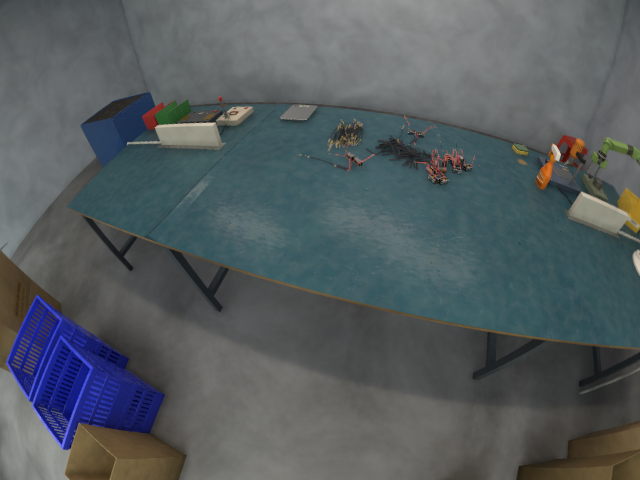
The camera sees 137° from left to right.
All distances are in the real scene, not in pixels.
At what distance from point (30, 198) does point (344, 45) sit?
480.4 cm

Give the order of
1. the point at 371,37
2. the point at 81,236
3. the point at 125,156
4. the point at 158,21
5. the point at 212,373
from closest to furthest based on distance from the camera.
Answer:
the point at 212,373 → the point at 125,156 → the point at 81,236 → the point at 371,37 → the point at 158,21

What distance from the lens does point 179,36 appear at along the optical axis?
9.409 feet

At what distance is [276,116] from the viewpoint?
149.2 centimetres

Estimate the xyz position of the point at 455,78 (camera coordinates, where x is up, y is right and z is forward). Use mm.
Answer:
(1895, 1590, 2460)

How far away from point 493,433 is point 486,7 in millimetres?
3654

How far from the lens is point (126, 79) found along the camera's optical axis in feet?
10.632

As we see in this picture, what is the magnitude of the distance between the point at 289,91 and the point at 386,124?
2540mm

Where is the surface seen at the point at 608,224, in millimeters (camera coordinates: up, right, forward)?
(79, 1465, 784)

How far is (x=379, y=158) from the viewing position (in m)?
1.147

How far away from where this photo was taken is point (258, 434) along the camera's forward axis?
3.532ft

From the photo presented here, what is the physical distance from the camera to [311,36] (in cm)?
260.6

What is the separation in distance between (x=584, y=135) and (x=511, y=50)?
5.139ft

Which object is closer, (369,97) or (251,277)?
(251,277)

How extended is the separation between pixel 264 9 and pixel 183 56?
1.647 m

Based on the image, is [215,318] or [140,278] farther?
[140,278]

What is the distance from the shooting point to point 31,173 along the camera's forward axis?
2.111 m

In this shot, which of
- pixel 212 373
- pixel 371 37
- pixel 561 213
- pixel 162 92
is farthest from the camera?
pixel 162 92

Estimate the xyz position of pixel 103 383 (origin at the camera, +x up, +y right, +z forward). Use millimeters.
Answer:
(-620, -935, 767)

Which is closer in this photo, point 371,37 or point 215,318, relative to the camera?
point 215,318

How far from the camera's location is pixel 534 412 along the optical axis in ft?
3.142

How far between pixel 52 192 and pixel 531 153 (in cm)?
550.5

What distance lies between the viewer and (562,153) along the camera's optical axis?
2.318m
